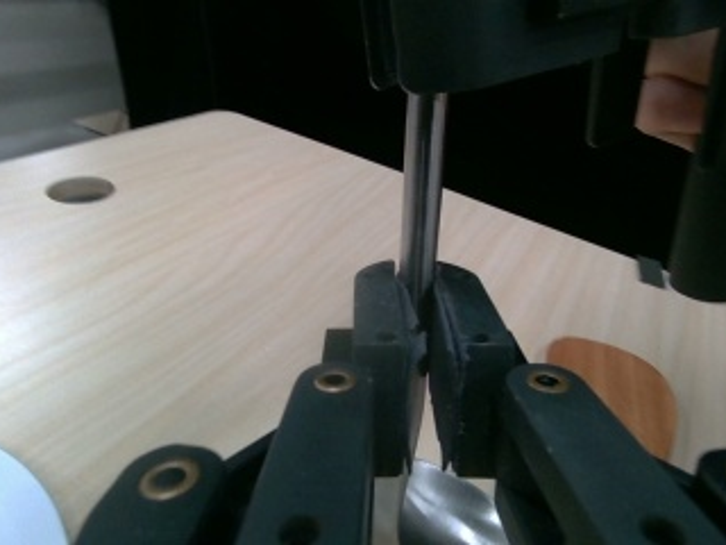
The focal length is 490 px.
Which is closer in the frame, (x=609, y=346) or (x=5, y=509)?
(x=5, y=509)

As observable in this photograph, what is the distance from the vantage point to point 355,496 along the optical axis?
5.0 cm

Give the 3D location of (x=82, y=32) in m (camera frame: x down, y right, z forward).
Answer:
(-0.697, -0.816, 1.418)

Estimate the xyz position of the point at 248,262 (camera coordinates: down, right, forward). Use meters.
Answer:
(-0.007, -0.080, 0.343)

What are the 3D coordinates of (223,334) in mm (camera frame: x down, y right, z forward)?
(36, -80, 280)

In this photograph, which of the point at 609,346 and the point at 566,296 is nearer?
the point at 609,346

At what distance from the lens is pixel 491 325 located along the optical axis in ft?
0.27

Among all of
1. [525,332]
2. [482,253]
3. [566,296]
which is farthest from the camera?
[482,253]

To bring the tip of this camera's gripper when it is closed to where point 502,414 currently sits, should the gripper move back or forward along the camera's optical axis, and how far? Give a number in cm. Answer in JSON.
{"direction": "back", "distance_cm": 4.0}

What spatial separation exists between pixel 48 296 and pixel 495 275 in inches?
11.78

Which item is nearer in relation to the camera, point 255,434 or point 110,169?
point 255,434

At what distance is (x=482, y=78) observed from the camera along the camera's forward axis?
69mm

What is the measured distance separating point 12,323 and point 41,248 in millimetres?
75

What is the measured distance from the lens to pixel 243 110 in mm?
1415

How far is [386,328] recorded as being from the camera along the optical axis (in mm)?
81

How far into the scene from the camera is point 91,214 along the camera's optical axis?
36.3 cm

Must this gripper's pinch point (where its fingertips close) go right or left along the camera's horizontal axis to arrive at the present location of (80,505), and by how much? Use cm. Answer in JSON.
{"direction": "left", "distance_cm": 12.2}

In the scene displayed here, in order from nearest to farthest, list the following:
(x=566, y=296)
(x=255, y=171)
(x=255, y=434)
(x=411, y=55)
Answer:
(x=411, y=55), (x=255, y=434), (x=566, y=296), (x=255, y=171)

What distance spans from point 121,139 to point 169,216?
16.4 cm

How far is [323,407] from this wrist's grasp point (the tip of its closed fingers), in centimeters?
5.2

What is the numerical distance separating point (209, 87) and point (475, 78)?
1.38 m

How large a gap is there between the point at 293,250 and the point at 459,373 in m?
0.30

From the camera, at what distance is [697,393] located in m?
0.30

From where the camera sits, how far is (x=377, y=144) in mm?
1248

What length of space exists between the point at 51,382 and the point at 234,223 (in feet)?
0.59

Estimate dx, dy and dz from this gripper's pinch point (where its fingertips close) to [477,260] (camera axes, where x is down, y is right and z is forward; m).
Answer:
(-0.016, 0.080, 0.278)

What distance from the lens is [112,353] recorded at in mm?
257
